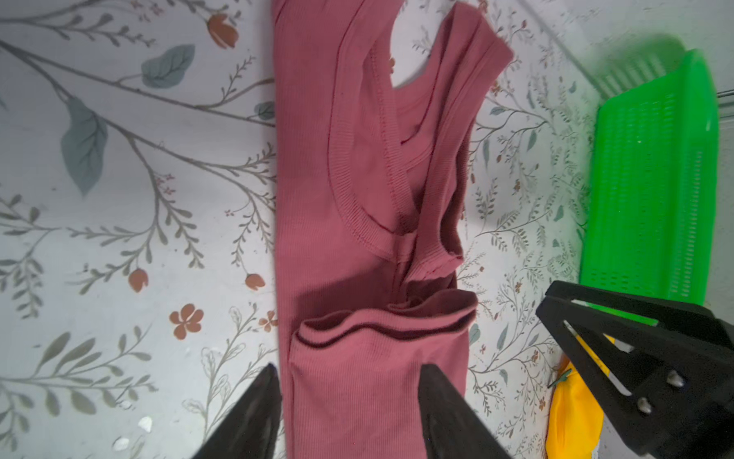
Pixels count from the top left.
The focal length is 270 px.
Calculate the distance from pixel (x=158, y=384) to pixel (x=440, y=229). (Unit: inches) ~7.6 in
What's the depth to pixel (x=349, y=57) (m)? ~0.165 m
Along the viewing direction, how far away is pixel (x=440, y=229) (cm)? ~21.1 cm
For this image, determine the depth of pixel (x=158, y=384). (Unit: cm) ~13.8 cm
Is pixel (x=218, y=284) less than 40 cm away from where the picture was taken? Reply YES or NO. YES
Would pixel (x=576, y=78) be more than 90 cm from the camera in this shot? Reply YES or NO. NO
